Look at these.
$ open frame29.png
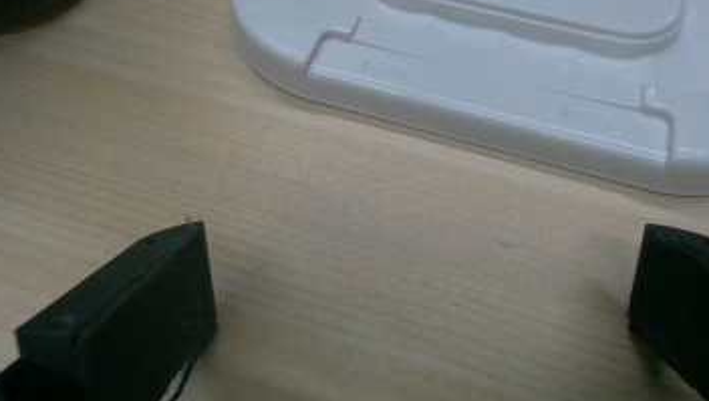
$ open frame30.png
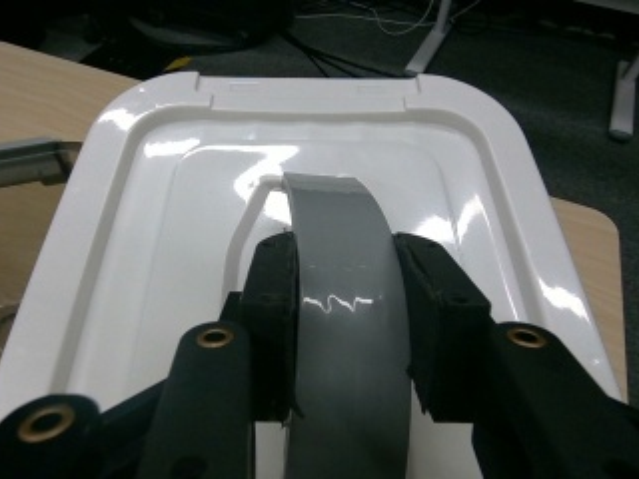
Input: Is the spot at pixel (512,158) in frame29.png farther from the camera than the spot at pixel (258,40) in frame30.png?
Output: No
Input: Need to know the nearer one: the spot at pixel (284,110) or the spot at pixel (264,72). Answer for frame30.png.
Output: spot at pixel (284,110)
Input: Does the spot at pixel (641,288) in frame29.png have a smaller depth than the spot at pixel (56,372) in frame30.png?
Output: Yes
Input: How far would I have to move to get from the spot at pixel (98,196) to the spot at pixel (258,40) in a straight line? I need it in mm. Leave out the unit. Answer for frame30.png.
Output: 1852
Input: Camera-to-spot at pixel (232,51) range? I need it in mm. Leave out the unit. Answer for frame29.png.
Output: 138
